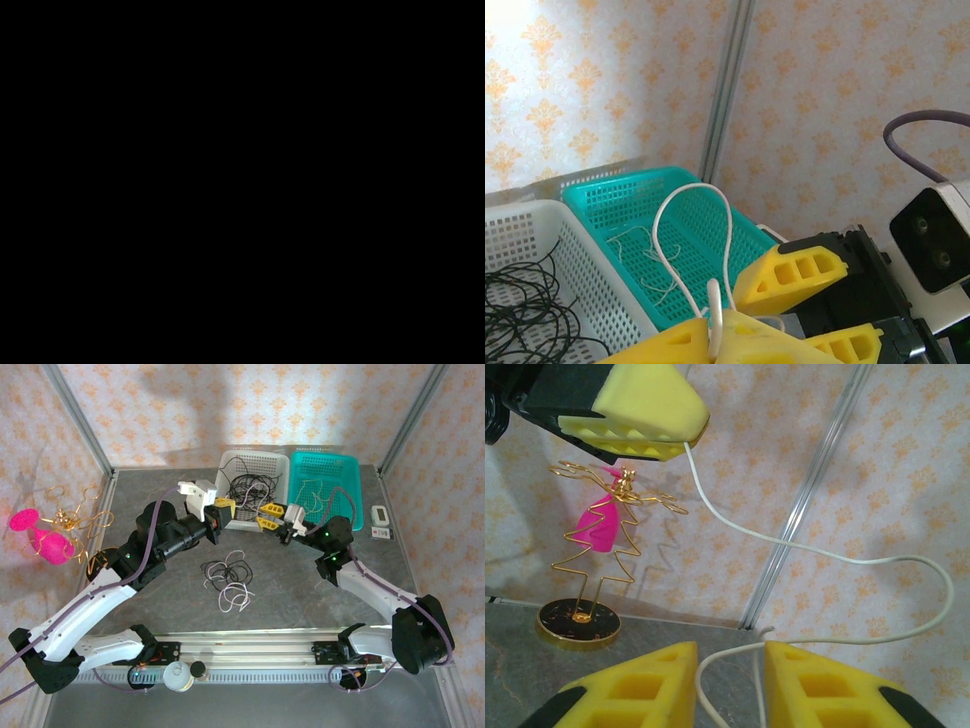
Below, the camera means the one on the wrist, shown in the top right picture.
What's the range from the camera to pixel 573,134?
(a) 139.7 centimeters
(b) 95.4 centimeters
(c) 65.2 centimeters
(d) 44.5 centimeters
c
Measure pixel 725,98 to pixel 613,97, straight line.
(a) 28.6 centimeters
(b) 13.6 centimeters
a
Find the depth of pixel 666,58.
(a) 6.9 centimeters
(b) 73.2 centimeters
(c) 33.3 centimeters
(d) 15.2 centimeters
b
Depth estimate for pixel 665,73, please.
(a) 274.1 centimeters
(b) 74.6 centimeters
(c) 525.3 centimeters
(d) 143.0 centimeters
b
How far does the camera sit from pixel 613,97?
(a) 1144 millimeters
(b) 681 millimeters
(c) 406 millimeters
b
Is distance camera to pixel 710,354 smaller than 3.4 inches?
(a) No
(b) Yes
b
